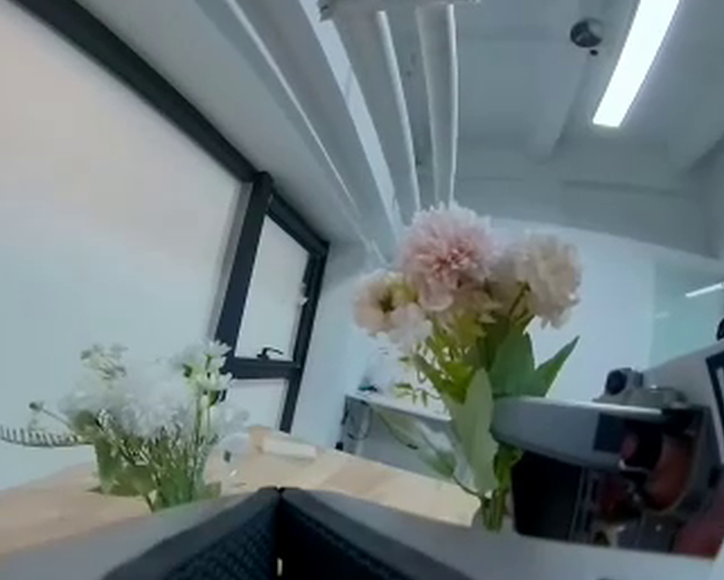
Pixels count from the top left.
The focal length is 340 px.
- Is the surface at column 231, row 25 nearer the camera than the surface at column 280, row 57 is? (yes/no)
- Yes.
- For this image, determine the depth of the surface at column 136, row 48.
- 72.5 centimetres.
- Which has the larger depth value, the surface at column 292, row 21 or the surface at column 420, row 567?
- The surface at column 292, row 21.
- i need the depth for the surface at column 222, row 326
- 132.2 centimetres.
- How much distance separates the camera from the surface at column 343, row 314?
- 222.0 centimetres.
- Say how far the surface at column 280, row 57 is from the surface at column 292, row 21.
- 13.8 centimetres.
